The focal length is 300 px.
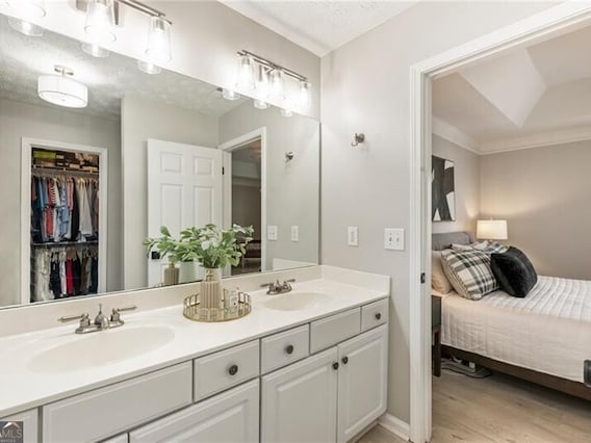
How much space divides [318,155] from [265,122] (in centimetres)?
47

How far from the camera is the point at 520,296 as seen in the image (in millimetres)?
2574

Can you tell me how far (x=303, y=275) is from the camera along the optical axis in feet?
6.90

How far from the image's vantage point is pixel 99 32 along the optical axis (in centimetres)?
127

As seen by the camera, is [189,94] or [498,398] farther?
[498,398]

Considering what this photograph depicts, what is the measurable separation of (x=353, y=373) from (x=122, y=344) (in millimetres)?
1102

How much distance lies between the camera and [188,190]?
167cm

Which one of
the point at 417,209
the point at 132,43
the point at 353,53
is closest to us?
the point at 132,43

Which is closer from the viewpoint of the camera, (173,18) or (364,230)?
(173,18)

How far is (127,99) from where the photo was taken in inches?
56.1

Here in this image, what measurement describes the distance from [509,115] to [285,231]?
10.2ft

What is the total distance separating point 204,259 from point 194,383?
546 mm

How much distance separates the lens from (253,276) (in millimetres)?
1856

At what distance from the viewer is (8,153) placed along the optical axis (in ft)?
3.78

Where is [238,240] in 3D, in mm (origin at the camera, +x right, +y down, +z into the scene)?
(-346, 118, 1847)

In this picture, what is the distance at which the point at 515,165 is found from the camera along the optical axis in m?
4.47

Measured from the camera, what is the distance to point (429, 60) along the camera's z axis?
1.64 m

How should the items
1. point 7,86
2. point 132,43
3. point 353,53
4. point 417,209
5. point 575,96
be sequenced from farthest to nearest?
point 575,96 → point 353,53 → point 417,209 → point 132,43 → point 7,86

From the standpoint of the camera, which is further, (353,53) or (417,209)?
(353,53)

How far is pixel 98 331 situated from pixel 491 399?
2518 millimetres

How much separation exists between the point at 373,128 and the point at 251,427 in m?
1.68

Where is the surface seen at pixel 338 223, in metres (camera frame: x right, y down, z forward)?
(0.30, 0.01, 2.10)

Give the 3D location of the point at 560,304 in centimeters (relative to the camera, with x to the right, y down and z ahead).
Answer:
(207, 65, 241)
